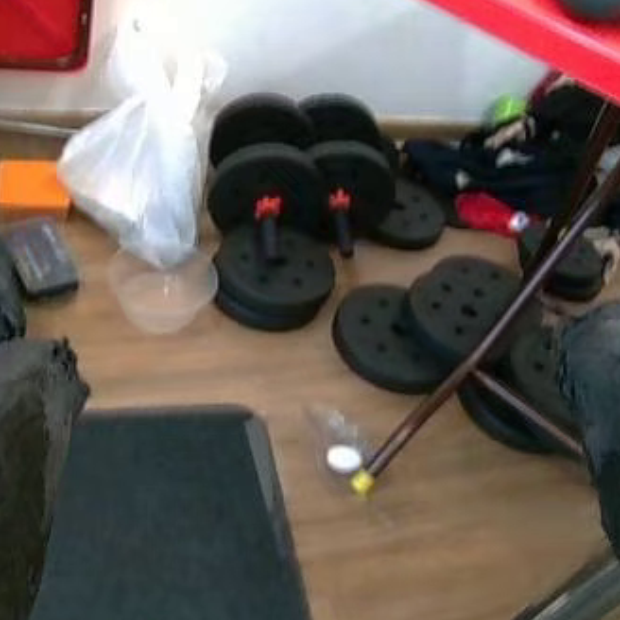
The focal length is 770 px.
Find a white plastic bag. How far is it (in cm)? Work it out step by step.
Location: (131, 171)
Endpoints: (113, 233), (196, 48)
Size in the image = √((196 − 113)² + (233 − 48)²) = 203 px
Actual size ≈ 33.4 cm
Distance = focal length × actual size ÷ size in the image = 770 × 33.4 ÷ 203 = 126.7 cm
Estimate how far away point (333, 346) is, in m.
1.220
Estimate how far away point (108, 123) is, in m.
1.285
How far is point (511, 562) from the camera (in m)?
0.987
